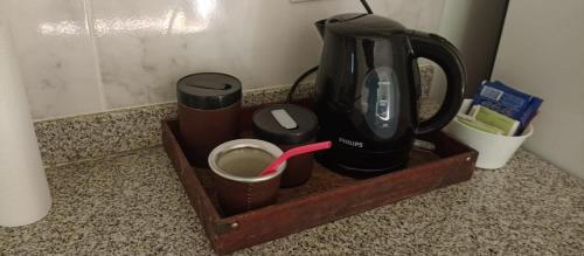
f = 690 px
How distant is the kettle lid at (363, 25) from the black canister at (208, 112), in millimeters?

234

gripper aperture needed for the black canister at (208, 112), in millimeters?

82

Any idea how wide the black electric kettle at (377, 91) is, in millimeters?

210

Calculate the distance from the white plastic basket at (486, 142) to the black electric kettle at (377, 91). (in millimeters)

213

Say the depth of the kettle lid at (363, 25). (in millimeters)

898

